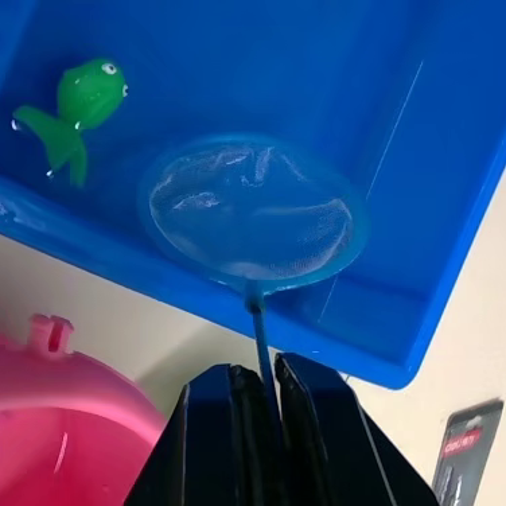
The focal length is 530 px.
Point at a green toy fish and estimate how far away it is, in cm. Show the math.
Position in the image: (90, 93)
Edge pixels: (45, 150), (127, 88)
Size in the image = sqrt((127 - 45)**2 + (150 - 88)**2) = 103 px
Physical size ~ 3.5 cm
Distance = focal length * physical size / size in the image = 530 * 3.5 / 103 = 18.0 cm
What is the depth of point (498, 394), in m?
0.471
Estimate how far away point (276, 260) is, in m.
0.165
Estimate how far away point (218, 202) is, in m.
0.171
